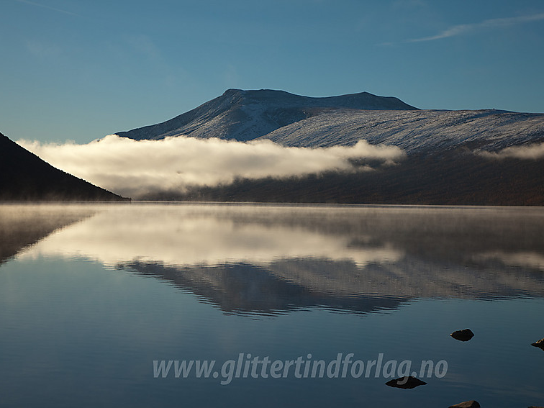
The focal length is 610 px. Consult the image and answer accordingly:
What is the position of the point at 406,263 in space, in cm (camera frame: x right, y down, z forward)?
(765, 341, 3511)

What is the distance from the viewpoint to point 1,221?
77301 millimetres

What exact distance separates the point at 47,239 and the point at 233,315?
118 ft

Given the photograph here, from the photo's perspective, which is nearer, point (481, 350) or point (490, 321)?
point (481, 350)

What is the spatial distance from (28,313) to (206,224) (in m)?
58.4

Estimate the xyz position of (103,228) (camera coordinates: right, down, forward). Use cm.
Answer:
(-1845, 269, 6739)

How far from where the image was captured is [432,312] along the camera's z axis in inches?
830

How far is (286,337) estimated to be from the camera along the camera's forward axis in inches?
672

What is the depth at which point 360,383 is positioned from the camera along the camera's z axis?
13.4 meters

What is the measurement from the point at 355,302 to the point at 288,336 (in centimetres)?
602

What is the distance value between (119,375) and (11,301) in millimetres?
10615

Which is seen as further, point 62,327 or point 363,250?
point 363,250

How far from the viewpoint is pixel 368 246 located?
46.5 metres

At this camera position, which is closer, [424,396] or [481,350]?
[424,396]

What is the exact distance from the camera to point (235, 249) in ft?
143

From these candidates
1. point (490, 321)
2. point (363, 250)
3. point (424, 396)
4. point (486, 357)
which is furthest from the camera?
point (363, 250)

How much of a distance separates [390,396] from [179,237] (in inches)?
1698

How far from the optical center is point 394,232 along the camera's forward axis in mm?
64264

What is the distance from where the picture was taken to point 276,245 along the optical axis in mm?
46471

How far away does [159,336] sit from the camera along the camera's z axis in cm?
1700

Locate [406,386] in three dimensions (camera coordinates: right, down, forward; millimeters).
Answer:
(2892, 3925, 13267)

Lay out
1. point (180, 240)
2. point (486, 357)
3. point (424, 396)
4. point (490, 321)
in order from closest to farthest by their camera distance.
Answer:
point (424, 396)
point (486, 357)
point (490, 321)
point (180, 240)

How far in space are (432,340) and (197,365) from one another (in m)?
6.86
